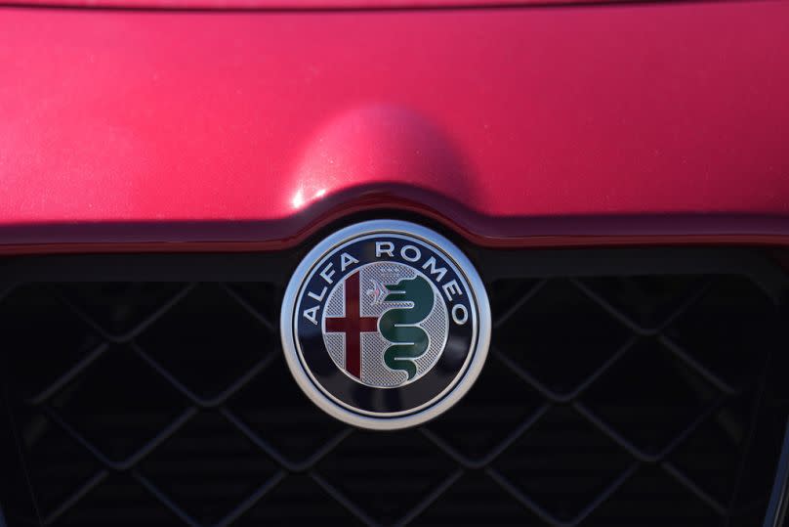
* **breadth of the alfa romeo badge:** 0.074 m
* **the alfa romeo badge camera distance:** 0.475 m
